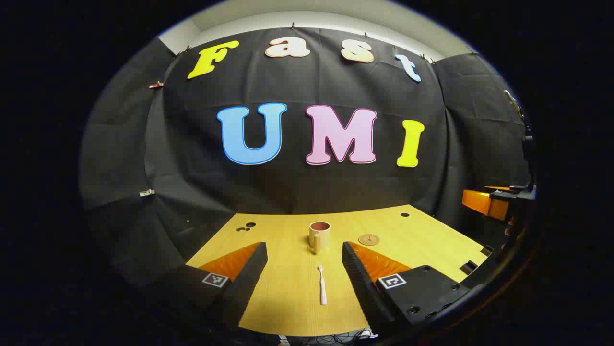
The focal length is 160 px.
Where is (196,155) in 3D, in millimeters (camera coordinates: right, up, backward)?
(-520, 110, -594)

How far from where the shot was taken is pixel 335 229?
2.010 feet

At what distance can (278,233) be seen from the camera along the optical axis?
585 mm

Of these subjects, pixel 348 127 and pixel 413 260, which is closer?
pixel 413 260

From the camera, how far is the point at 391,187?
0.720m

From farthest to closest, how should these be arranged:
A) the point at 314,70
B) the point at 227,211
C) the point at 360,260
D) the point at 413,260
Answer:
the point at 227,211 > the point at 314,70 > the point at 413,260 > the point at 360,260

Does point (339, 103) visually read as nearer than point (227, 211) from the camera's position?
Yes

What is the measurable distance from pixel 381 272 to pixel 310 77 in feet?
2.387

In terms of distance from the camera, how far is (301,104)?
579 mm

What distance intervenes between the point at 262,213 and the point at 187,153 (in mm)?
516

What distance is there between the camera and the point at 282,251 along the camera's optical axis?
1.540ft

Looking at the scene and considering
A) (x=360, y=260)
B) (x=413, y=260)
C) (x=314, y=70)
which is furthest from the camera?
(x=314, y=70)

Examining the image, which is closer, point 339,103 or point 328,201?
point 339,103

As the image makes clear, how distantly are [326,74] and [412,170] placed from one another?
70.3 cm

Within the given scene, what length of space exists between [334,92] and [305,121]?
0.669 ft

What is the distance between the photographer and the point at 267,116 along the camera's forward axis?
1.902 feet

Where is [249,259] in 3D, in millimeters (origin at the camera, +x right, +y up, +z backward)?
(-47, -79, -105)

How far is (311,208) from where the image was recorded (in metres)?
0.741

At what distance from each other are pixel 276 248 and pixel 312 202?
1.056 ft

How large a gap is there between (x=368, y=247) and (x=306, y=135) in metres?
0.559

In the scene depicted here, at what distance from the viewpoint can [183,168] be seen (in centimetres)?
58.7

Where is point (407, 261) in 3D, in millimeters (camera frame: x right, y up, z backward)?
(337, -319, -350)

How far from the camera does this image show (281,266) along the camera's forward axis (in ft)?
1.266
